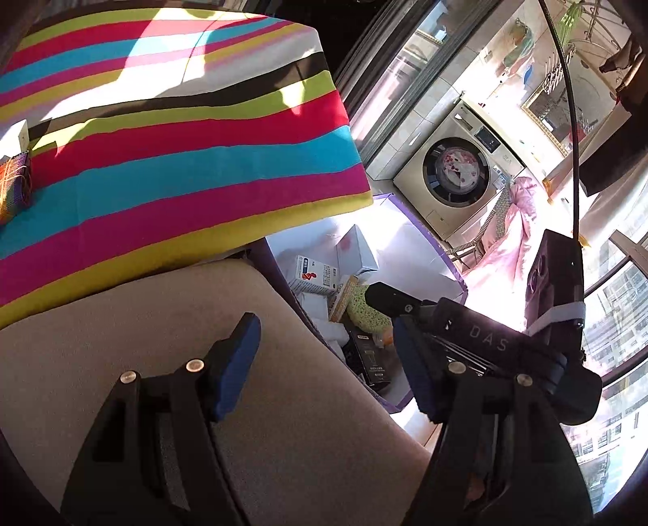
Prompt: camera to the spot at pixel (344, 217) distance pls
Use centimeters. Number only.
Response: 40.5

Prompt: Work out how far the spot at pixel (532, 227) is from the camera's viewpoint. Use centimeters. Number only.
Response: 73.0

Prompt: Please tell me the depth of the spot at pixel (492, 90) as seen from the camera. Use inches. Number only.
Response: 52.0

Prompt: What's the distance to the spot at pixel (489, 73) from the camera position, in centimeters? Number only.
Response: 110.5

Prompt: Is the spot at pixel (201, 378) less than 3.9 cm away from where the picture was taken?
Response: no

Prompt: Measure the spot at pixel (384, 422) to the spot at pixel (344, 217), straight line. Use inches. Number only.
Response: 12.7

